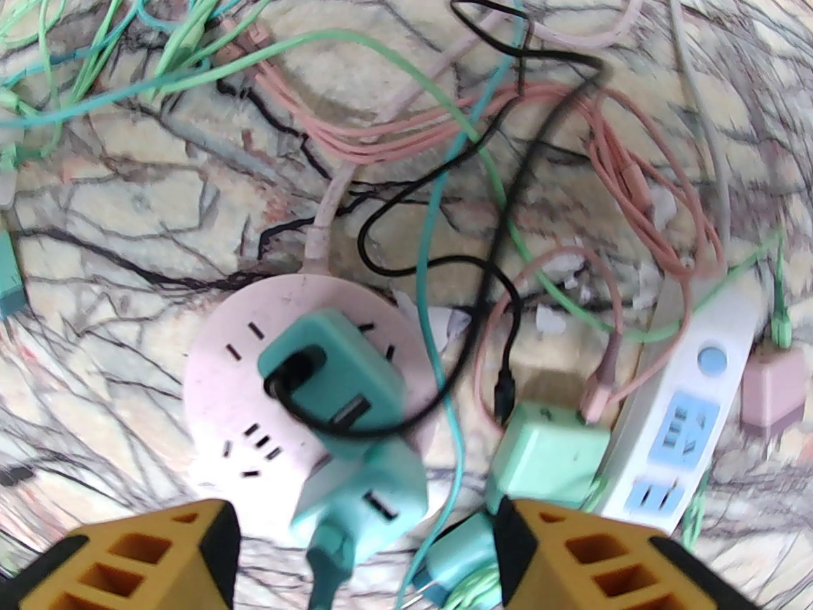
If this photo were flipped top to bottom, would the pink round socket appear to the left or right of the white power strip?
(A) right
(B) left
=> B
To make the white power strip bump the mint adapter by a sideways shove, should the shove go rightward or leftward, as the camera sees it?
(A) rightward
(B) leftward
=> B
Would tapping the pink round socket from the left move it closer to the middle of the image?
(A) yes
(B) no
=> A
If this photo were rotated 180 degrees, which side of the mint adapter would the teal plug be on: right or left?
(A) left
(B) right
=> B
